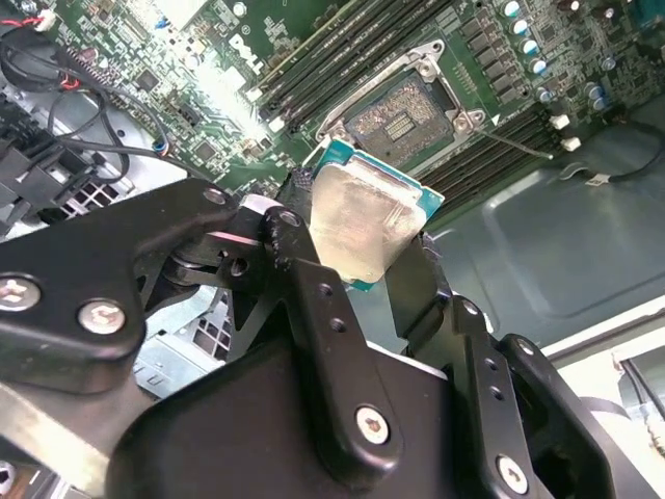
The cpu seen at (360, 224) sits 0.147 m from the camera.
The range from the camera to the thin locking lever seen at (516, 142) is 0.292 m.
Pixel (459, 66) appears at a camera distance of 0.265 m.
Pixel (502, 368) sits 0.095 m from the camera.
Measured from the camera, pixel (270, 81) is 0.268 m away.
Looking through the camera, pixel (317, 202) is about 0.142 m away.
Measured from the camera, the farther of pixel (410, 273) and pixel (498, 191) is pixel (498, 191).
